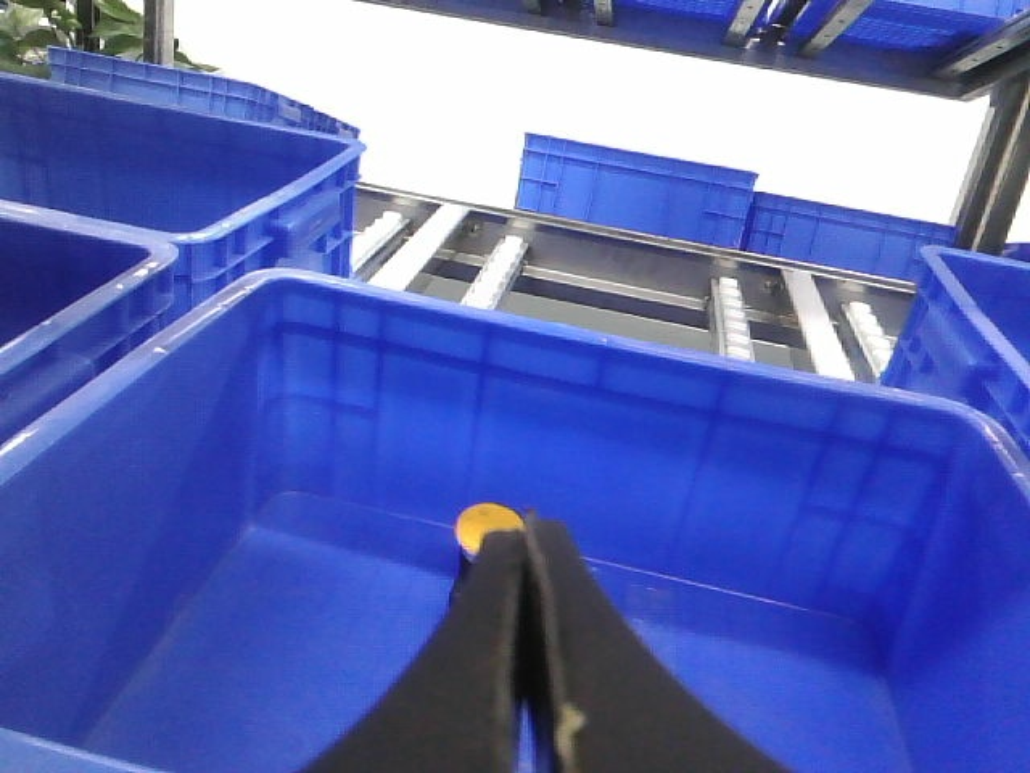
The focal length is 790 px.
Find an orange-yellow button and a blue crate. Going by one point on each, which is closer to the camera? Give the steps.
Orange-yellow button: at (494, 516), depth: about 43.3 cm
Blue crate: at (605, 186), depth: about 147.3 cm
Comparison: 43.3 < 147.3
Closer to the camera: orange-yellow button
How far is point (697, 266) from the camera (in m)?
1.120
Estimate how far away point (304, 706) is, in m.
0.405
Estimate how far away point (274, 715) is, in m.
0.397
